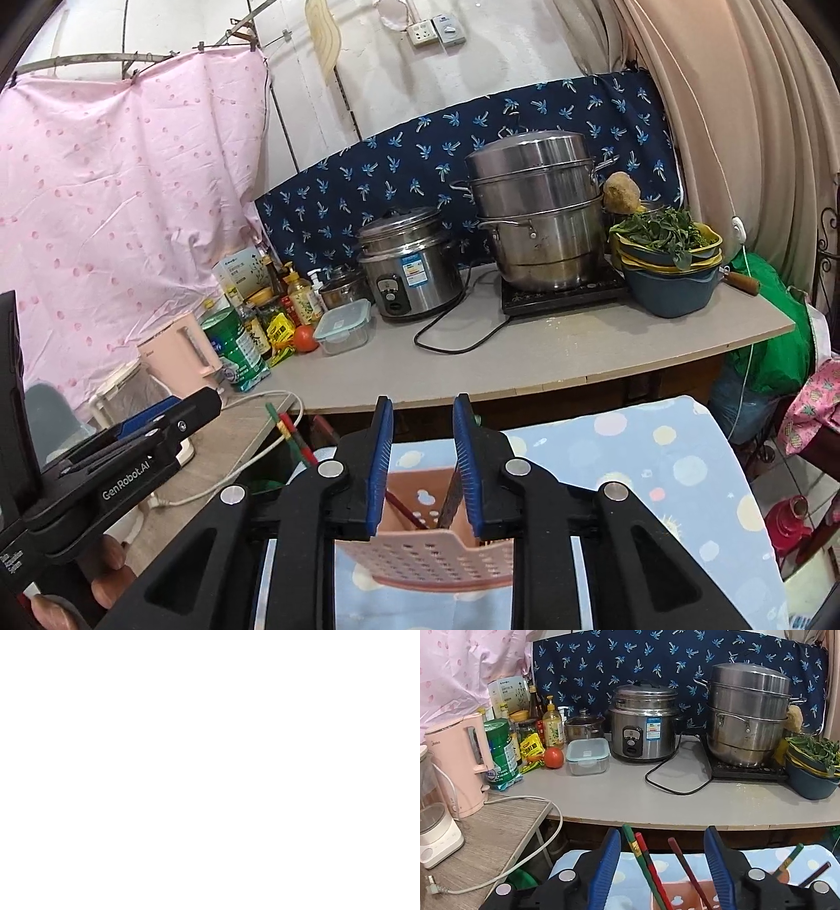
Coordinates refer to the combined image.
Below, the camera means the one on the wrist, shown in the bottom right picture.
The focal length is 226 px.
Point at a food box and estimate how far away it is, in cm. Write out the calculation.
Location: (587, 757)
Edges: (565, 758), (610, 754)
Apparent size = sqrt((610 - 565)^2 + (758 - 754)^2) = 45 px
Physical size: about 14.6 cm
Distance from the camera = focal length * physical size / apparent size = 226 * 14.6 / 45 = 73.3 cm
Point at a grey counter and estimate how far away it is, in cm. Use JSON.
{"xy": [679, 799], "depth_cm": 62.0}
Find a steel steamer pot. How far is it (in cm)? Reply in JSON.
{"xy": [749, 714], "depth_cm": 61.9}
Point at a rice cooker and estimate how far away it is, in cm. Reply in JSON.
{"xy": [644, 727], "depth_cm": 73.0}
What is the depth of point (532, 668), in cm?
90.7
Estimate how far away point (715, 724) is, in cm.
70.7
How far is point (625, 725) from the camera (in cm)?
73.5
